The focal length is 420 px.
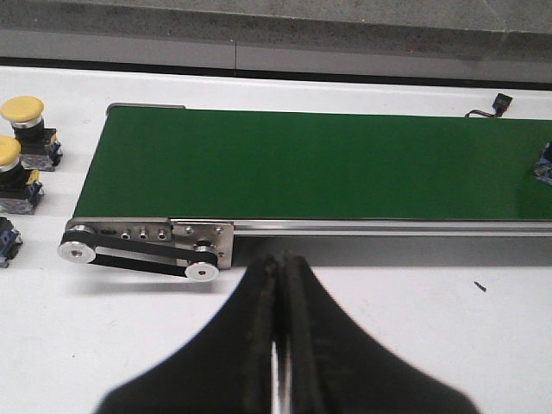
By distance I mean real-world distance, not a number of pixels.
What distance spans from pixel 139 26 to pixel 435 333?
0.50 meters

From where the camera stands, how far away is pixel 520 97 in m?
0.65

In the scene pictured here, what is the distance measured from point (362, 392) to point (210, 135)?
0.39 metres

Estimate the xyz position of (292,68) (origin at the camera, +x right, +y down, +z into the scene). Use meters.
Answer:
(0.024, -0.179, 0.630)

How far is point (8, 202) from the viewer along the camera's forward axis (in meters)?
0.41

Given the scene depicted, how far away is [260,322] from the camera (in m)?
0.08

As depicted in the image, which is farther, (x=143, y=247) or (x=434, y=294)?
(x=434, y=294)

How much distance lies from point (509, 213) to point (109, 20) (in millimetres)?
516

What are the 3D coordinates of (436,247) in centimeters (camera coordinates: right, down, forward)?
(16.6, 6.1, 44.2)

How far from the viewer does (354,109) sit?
598mm

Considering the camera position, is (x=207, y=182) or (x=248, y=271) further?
(x=207, y=182)

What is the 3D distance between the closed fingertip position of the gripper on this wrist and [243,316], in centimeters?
3.8

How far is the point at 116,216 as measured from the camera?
0.34 meters

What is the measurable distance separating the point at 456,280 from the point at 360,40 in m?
0.35

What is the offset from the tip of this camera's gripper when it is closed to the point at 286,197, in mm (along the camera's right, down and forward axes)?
(9, -26, 260)

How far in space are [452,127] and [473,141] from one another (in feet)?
0.09

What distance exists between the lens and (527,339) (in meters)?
0.38

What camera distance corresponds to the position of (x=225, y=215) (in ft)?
1.17

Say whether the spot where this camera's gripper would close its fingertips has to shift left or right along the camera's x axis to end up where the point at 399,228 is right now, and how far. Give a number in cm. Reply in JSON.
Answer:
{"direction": "right", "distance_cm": 10.8}

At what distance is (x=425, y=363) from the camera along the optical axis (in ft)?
1.17

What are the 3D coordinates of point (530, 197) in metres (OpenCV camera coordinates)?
(0.236, 0.008, 0.400)

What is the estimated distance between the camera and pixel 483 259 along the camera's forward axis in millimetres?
437

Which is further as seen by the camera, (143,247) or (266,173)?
(266,173)

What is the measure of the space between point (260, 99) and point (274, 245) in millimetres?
249

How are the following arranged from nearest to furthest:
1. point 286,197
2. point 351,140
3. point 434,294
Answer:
point 286,197 < point 434,294 < point 351,140

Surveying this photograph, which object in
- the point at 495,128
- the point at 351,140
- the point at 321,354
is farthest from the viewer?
the point at 495,128

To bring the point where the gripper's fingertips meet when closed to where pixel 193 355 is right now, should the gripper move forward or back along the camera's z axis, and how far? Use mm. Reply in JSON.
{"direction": "back", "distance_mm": 51}
